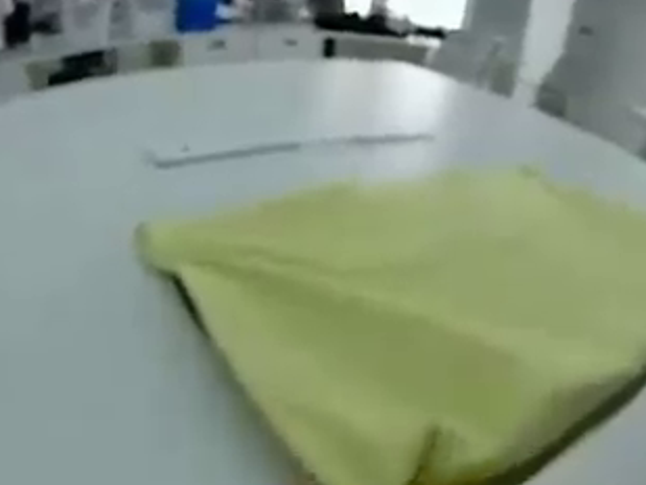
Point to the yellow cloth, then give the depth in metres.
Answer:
(444, 320), 0.175 metres

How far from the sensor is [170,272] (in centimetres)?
21.9

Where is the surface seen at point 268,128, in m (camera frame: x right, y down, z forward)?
(-0.058, -0.120, 0.455)

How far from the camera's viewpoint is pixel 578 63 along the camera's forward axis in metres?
3.960

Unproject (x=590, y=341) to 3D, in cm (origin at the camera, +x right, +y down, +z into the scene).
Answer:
(12.5, 4.3, 17.8)

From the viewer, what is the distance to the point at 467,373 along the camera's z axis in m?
0.152

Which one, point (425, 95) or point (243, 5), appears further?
point (243, 5)

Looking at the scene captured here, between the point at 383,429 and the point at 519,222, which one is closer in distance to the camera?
the point at 383,429

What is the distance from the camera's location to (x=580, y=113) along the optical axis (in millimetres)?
4098

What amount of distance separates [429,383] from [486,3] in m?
4.733

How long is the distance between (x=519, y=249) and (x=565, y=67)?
4738 mm

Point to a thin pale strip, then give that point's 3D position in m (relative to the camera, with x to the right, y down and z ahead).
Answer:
(293, 149), at (-0.027, -0.086, 0.402)

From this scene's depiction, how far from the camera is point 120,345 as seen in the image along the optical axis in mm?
173

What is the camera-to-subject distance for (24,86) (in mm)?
1667

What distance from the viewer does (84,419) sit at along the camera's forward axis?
139mm

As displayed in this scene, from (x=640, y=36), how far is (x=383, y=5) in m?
3.251

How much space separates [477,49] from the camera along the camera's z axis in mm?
2372

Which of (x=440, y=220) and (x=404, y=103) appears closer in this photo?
(x=440, y=220)

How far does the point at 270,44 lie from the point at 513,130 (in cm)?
196.1
